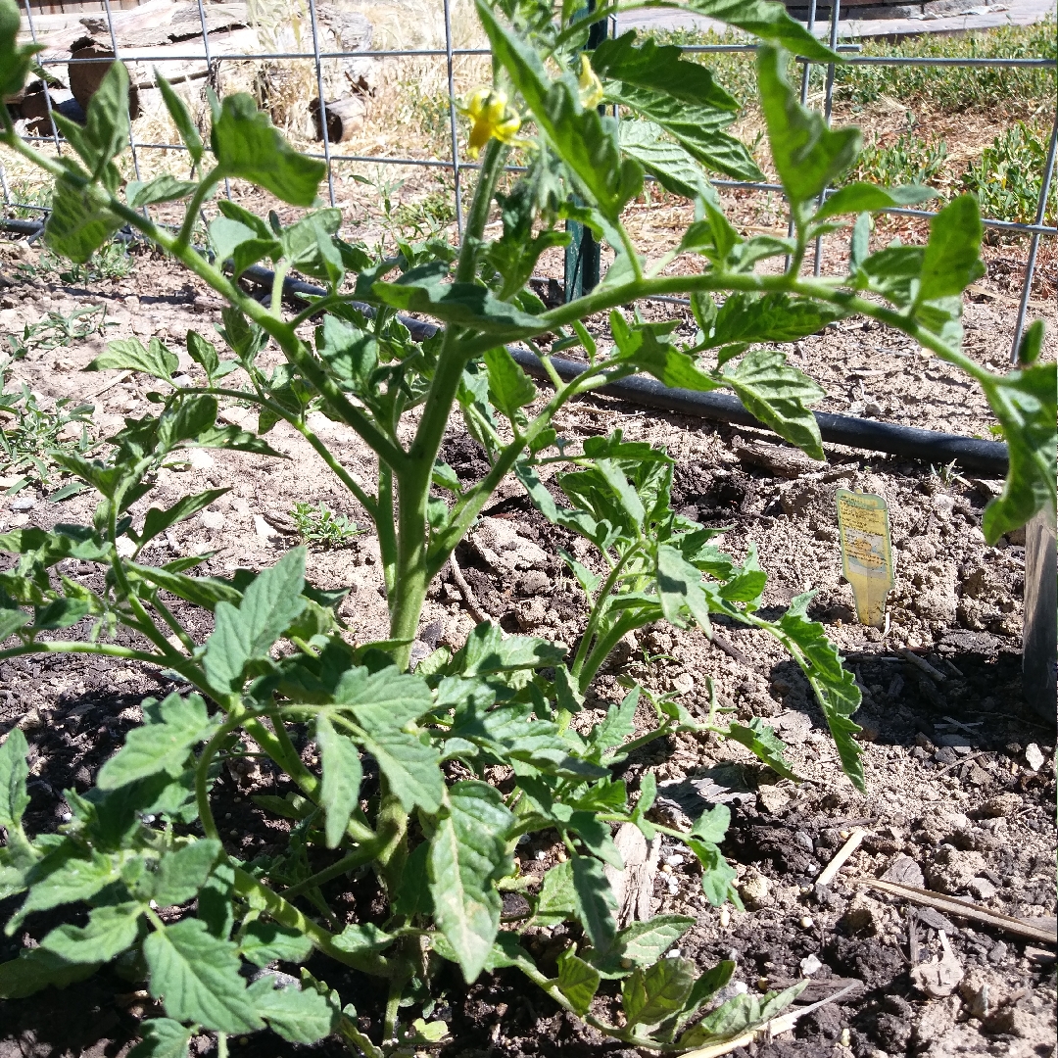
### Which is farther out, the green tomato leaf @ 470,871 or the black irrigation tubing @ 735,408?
the black irrigation tubing

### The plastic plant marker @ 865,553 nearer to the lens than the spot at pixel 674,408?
yes

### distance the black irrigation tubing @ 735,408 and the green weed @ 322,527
0.39 metres

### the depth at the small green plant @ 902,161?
2.37 metres

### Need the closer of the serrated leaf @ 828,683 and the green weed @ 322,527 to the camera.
the serrated leaf

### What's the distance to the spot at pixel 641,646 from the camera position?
1.22 metres

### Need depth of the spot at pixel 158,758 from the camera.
0.79 metres

